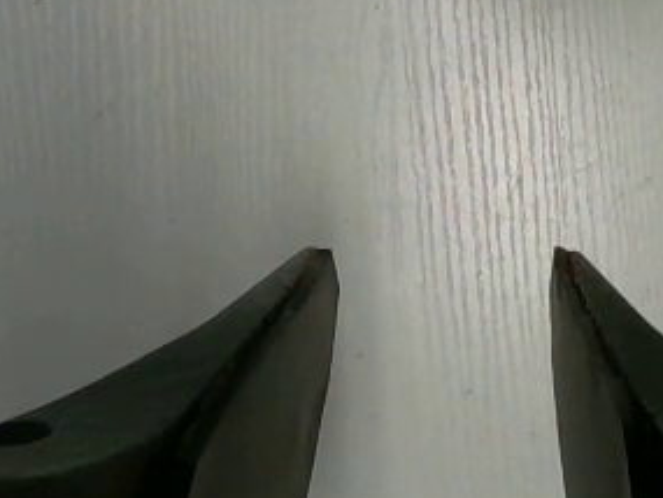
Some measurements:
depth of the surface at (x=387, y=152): 0.274m
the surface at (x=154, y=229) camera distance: 0.275m
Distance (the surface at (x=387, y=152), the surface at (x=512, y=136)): 0.039m
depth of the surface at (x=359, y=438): 0.282m
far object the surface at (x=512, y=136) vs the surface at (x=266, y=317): the surface at (x=512, y=136)
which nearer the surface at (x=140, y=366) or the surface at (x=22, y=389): the surface at (x=140, y=366)
